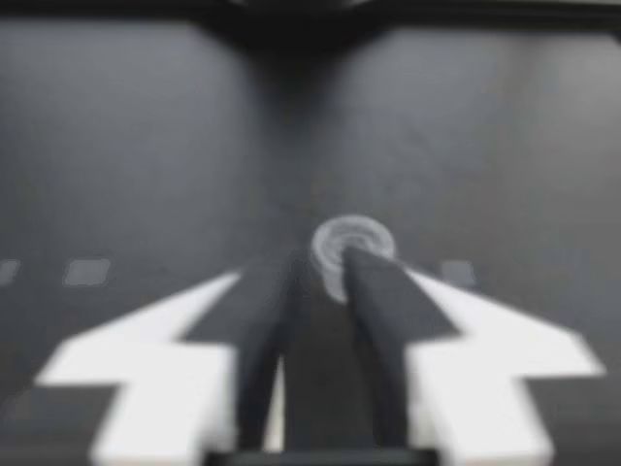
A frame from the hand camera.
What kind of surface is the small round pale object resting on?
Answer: A dark, flat surface
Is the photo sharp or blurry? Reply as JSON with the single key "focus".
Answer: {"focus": "blurry"}
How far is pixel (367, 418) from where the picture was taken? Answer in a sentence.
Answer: Pixel (367, 418) has a depth from the camera of 11.7in.
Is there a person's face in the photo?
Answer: No, there isn't.
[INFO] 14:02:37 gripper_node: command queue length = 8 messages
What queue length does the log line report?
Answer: 8 messages
